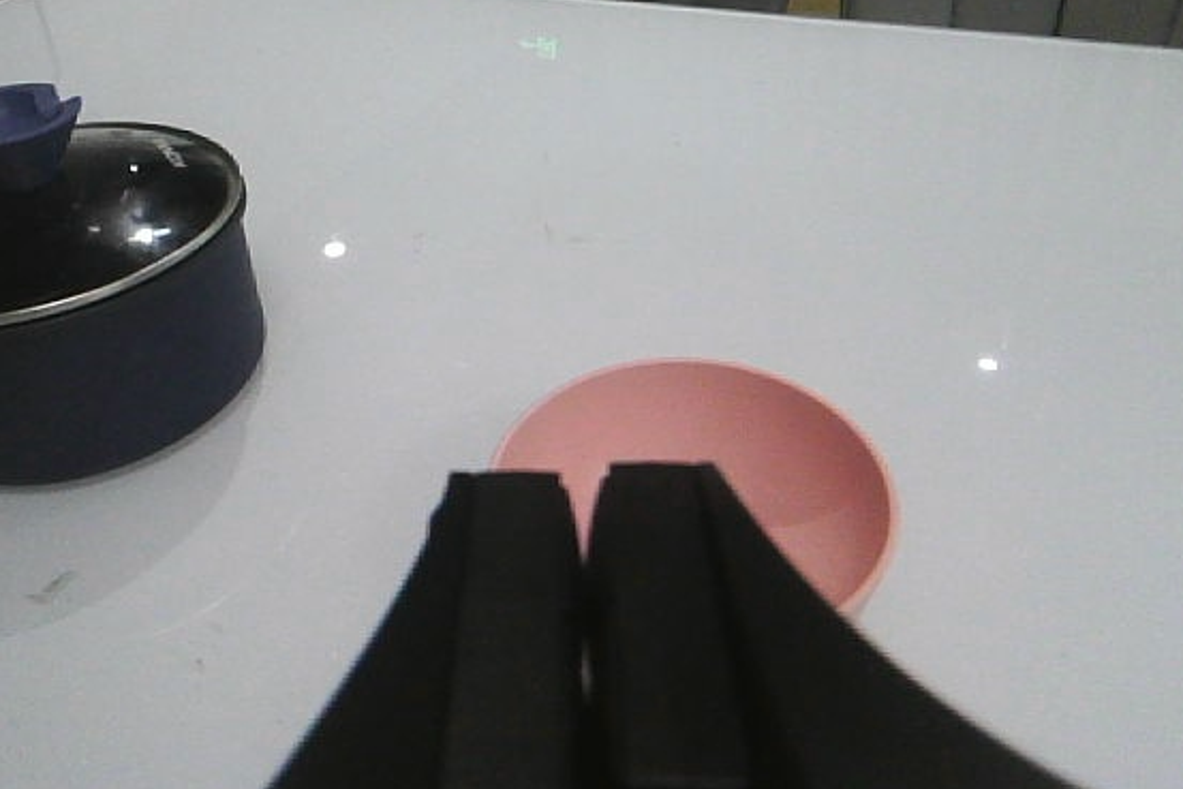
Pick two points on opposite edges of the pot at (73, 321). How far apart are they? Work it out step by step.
True span ≈ 16.0 cm
Opposite edges: (72, 99), (72, 477)
Span in the image = 477 - 99 = 378 px
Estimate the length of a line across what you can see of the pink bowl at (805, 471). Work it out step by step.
True span ≈ 13.1 cm
Opposite edges: (527, 412), (897, 519)
Span in the image = √((897 - 527)² + (519 - 412)²) = 385 px
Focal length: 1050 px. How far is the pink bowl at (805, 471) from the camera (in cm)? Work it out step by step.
Depth = focal length · true span / span in the image = 1050 · 13.1 / 385 = 35.7 cm
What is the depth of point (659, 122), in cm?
72.1
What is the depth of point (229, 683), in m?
0.361
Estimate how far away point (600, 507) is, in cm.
10.5
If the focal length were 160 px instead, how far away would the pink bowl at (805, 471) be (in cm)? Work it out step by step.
Depth = focal length · true span / span in the image = 160 · 13.1 / 385 = 5.4 cm
